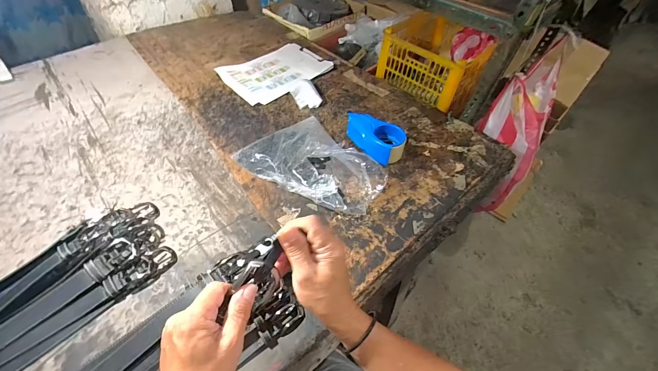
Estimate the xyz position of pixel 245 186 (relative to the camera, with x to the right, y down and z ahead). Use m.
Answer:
(-0.187, 0.003, 0.657)

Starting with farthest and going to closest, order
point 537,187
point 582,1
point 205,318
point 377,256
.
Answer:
point 537,187 → point 582,1 → point 377,256 → point 205,318

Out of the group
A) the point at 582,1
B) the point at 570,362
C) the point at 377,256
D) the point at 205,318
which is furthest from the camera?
the point at 570,362

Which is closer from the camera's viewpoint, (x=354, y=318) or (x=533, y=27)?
(x=354, y=318)

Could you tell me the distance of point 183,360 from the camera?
10.15 inches

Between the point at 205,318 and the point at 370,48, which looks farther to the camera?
the point at 370,48

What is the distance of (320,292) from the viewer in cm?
30.4

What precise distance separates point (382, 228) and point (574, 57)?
1108 millimetres

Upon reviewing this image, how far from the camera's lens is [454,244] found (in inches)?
53.52

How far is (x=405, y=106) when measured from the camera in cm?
81.5

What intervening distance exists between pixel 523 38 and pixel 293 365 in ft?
2.42

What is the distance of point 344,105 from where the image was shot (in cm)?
83.2

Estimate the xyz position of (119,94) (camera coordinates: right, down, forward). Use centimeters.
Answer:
(-59.5, -25.8, 83.7)

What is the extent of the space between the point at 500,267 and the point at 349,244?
1101mm

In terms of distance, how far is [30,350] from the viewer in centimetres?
45.0

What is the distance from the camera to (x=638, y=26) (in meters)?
1.59

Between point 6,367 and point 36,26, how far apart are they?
5.851 ft

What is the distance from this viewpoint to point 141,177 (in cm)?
66.7

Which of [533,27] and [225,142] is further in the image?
[225,142]

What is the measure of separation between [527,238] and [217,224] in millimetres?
1383

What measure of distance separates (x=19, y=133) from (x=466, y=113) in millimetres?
1132

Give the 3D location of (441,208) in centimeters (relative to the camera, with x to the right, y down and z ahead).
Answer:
(23.4, 4.7, 61.1)

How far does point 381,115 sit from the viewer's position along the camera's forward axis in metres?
0.81
